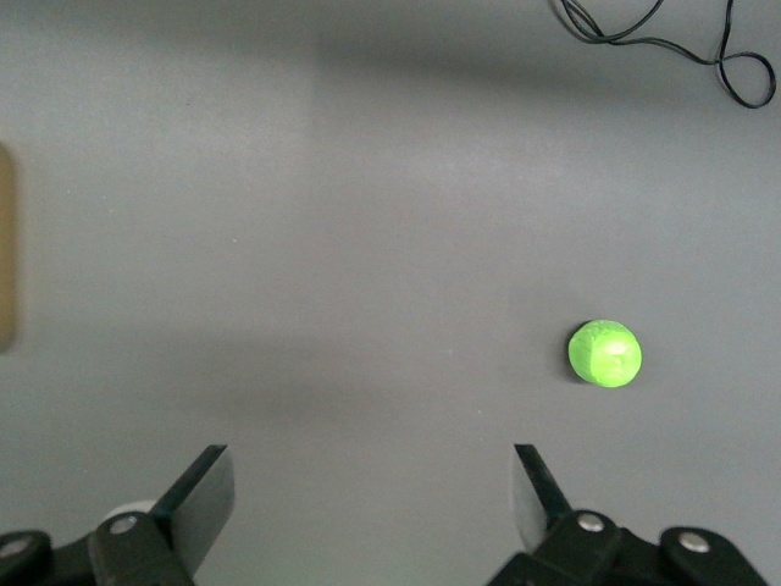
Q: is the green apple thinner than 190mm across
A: yes
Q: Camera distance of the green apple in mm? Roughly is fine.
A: 506mm
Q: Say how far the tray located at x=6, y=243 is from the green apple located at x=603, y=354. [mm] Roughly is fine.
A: 710mm
